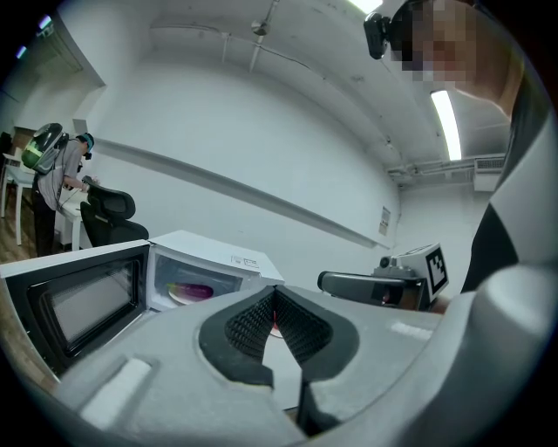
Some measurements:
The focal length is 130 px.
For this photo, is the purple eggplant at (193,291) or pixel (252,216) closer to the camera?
Should be the purple eggplant at (193,291).

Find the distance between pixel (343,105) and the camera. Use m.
I'd estimate 1.413 meters.

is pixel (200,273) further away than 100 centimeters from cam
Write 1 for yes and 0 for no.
0

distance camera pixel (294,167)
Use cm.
Roughly 149.9 centimeters from the viewpoint.

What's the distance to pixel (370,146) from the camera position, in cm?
188.4 centimeters from the camera.

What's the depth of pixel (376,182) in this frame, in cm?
Looks like 211.7 centimeters.

